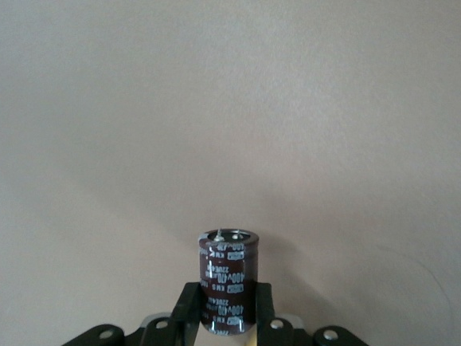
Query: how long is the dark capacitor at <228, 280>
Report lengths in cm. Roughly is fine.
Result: About 5 cm.
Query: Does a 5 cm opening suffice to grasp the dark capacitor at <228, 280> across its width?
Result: Yes.
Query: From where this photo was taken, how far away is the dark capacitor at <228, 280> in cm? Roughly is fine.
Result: About 14 cm.
